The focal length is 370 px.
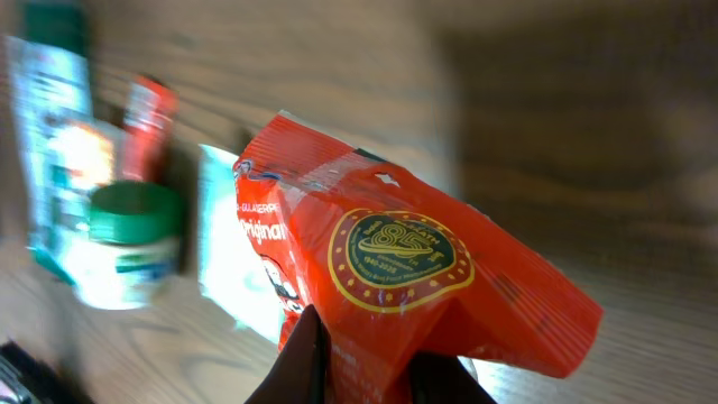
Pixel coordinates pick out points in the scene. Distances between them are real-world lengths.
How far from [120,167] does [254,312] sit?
17.8cm

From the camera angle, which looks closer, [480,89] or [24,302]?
[480,89]

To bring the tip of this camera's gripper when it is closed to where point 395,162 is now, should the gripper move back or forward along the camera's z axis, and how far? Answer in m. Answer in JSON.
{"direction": "forward", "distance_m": 0.107}

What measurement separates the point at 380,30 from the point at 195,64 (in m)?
0.149

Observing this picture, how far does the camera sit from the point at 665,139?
0.473 ft

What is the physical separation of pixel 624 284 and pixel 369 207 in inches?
5.53

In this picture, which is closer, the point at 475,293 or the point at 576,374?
the point at 475,293

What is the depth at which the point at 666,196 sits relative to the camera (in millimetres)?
147

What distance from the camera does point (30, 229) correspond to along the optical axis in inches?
18.30

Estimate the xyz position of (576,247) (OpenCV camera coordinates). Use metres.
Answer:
(0.102, 0.022, 0.167)

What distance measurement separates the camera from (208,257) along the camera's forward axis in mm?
254

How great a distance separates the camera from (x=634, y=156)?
15.0 cm

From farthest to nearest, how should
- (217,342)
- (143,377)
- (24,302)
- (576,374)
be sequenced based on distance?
(24,302), (143,377), (217,342), (576,374)

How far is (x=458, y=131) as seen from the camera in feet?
0.600

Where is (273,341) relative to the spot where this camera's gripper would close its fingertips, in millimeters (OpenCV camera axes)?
(-63, 75, 186)

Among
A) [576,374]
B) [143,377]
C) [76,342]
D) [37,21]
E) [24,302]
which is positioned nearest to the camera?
[576,374]

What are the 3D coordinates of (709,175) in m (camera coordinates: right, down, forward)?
(0.137, -0.010, 0.140)

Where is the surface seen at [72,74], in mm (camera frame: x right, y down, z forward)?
(-254, -113, 323)

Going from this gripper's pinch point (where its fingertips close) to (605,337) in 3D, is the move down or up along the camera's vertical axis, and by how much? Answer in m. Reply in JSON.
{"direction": "down", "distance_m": 0.029}

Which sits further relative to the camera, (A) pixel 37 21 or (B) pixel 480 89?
(A) pixel 37 21

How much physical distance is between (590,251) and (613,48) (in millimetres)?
87

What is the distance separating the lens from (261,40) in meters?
0.231

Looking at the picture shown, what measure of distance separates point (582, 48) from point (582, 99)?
0.82 inches

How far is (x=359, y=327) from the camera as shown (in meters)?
0.069

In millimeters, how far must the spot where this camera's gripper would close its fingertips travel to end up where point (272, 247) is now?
34

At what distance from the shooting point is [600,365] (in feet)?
0.561

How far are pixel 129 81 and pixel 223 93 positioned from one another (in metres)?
0.114
